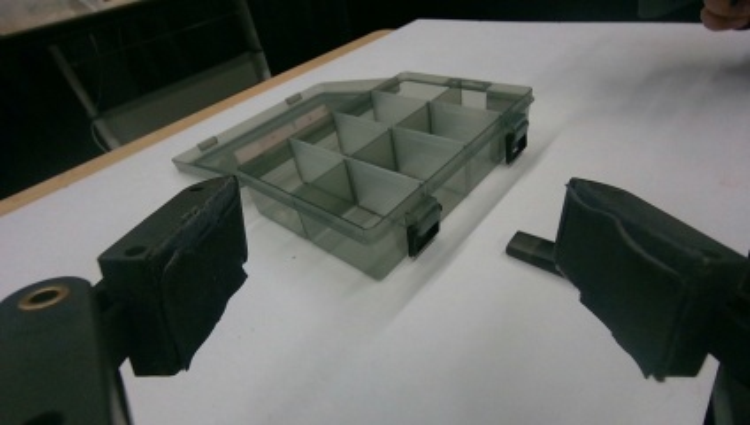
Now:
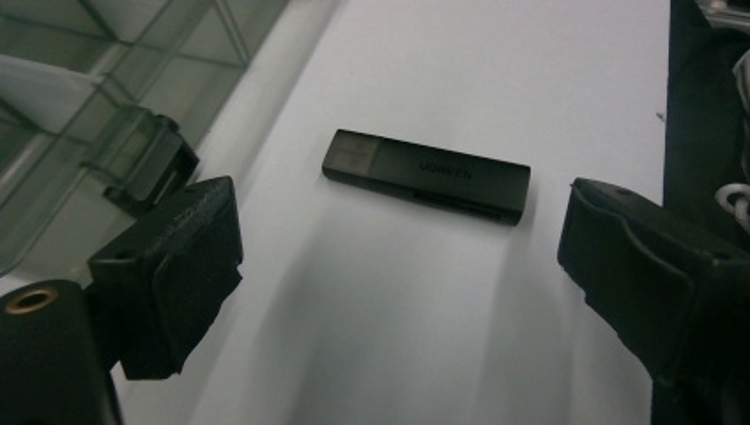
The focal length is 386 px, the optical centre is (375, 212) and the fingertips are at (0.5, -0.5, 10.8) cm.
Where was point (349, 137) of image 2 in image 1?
[524, 235]
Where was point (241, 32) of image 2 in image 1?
[470, 177]
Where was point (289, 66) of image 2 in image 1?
[490, 199]
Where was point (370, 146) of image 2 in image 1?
[536, 241]
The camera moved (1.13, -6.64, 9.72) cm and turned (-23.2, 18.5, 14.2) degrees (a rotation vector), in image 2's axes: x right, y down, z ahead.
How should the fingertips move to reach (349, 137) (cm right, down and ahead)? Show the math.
Same point in image 1: (524, 235)
Lens distortion: small
With the camera's turn undone = (524, 235) rotated by (23.2, -18.5, -14.2) degrees = (379, 54)
Shift in y = 54 - 137 = -83 px
Pixels from centre = 54 - 212 = -158 px
Depth = (focal length * move down - pixels from centre * move ahead) / shift = (386 * (-6.64) - (-158) * 9.72) / (-83) = (-2563.04 - (-1535.76)) / (-83) = -1027.28 / (-83) = 12.4 cm
Right of the camera = (x - centre x) * depth / focal length = (349 - 375) * 12.4 / 386 = -0.8 cm
Down from the camera = (y - centre y) * depth / focal length = (137 - 212) * 12.4 / 386 = -2.4 cm
Offset = (right, down, depth) - fingertips = (-0.8, -2.4, 12.4) - (0.5, -0.5, 10.8) = (-1.3, -1.9, 1.6) cm
Would closing now pinch that exact spot? no
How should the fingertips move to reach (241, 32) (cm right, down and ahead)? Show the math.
Same point in image 1: (470, 177)
Lens distortion: small
With the camera's turn undone = (470, 177) rotated by (23.2, -18.5, -14.2) degrees = (313, -3)
Shift in x = 313 - 241 = 72 px
Pixels from centre = 313 - 375 = -62 px
Depth = (focal length * move right - pixels from centre * move ahead) / shift = (386 * 1.13 - (-62) * 9.72) / 72 = (436.18 - (-602.64)) / 72 = 1038.82 / 72 = 14.4 cm
Right of the camera = (x - centre x) * depth / focal length = (241 - 375) * 14.4 / 386 = -5.0 cm
Down from the camera = (y - centre y) * depth / focal length = (32 - 212) * 14.4 / 386 = -6.7 cm
Offset = (right, down, depth) - fingertips = (-5.0, -6.7, 14.4) - (0.5, -0.5, 10.8) = (-5.5, -6.2, 3.6) cm
Would closing now pinch that exact spot? no
